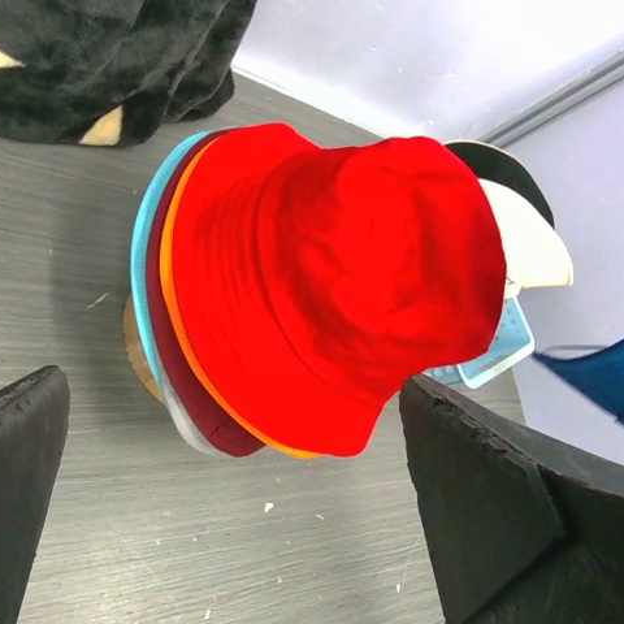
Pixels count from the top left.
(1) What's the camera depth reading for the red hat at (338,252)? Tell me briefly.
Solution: From the viewpoint of this photo, the red hat at (338,252) is 31.2 cm away.
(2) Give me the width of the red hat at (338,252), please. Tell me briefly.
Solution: The red hat at (338,252) has a width of 19.5 cm.
